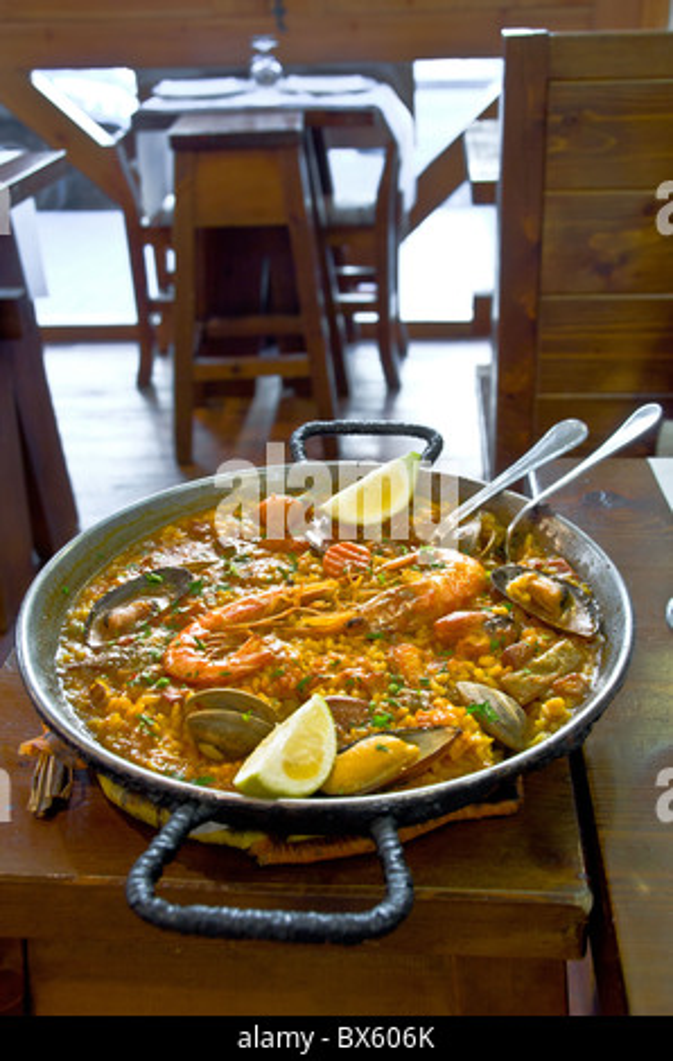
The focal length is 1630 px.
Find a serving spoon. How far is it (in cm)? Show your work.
Pixel: (599, 454)
Edge pixels: (507, 542), (658, 405)
Span in pixels = sqrt((658 - 507)**2 + (542 - 405)**2) = 204 px
Real span ~ 12.6 cm
Depth = focal length * real span / span in pixels = 1630 * 12.6 / 204 = 100.7 cm
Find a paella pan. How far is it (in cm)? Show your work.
Pixel: (317, 651)
Edge pixels: (28, 687), (628, 655)
Span in pixels = sqrt((628 - 28)**2 + (687 - 655)**2) = 601 px
Real span ~ 33.1 cm
Depth = focal length * real span / span in pixels = 1630 * 33.1 / 601 = 89.8 cm
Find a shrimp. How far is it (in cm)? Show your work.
Pixel: (409, 599)
Edge pixels: (296, 633), (484, 570)
Span in pixels = sqrt((484 - 296)**2 + (633 - 570)**2) = 198 px
Real span ~ 11.4 cm
Depth = focal length * real span / span in pixels = 1630 * 11.4 / 198 = 93.8 cm
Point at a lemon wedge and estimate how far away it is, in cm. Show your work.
Pixel: (292, 755)
Edge pixels: (249, 795), (330, 716)
Span in pixels = sqrt((330 - 249)**2 + (795 - 716)**2) = 113 px
Real span ~ 5.5 cm
Depth = focal length * real span / span in pixels = 1630 * 5.5 / 113 = 79.3 cm
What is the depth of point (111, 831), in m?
0.84
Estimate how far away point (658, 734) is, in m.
0.89
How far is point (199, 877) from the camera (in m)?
0.81
